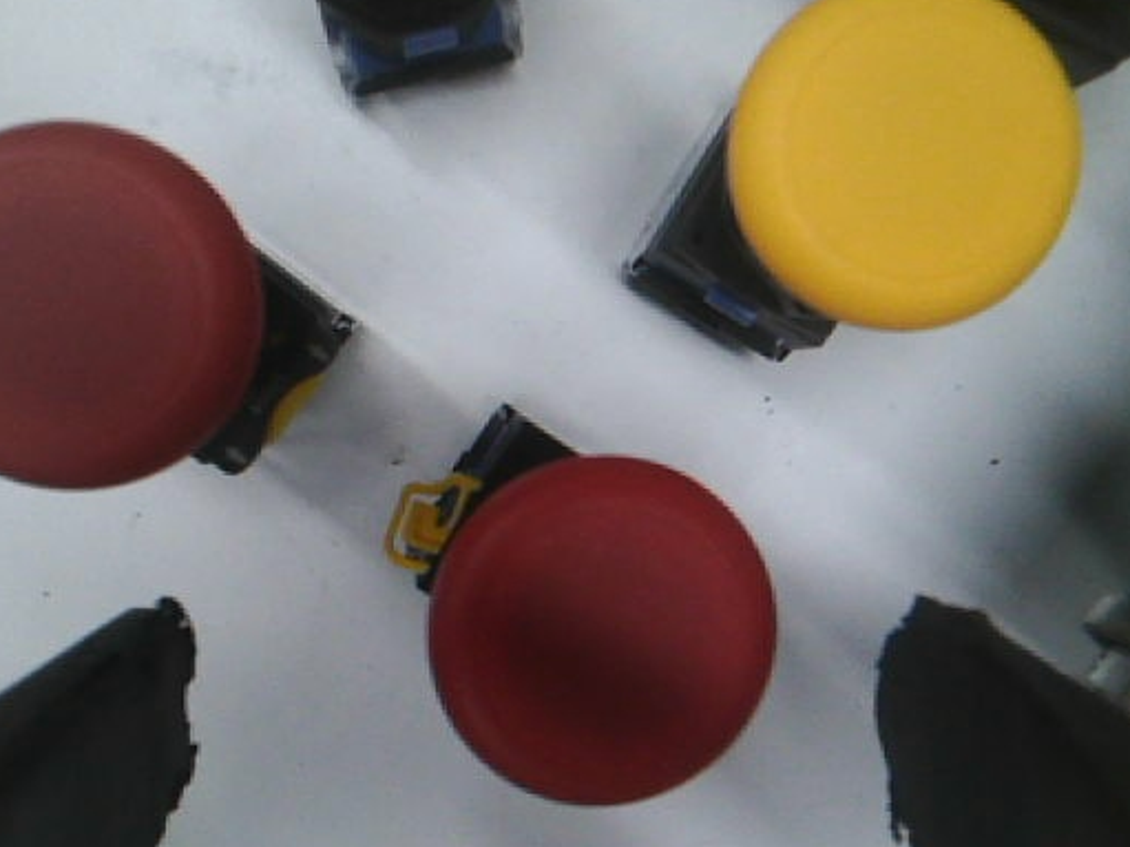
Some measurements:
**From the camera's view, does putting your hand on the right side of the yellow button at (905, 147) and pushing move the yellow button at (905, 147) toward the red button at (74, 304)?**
Yes.

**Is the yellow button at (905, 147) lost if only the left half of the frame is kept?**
Yes.

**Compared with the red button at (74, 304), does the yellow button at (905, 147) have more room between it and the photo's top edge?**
No.

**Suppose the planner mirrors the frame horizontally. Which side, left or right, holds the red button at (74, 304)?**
Right.

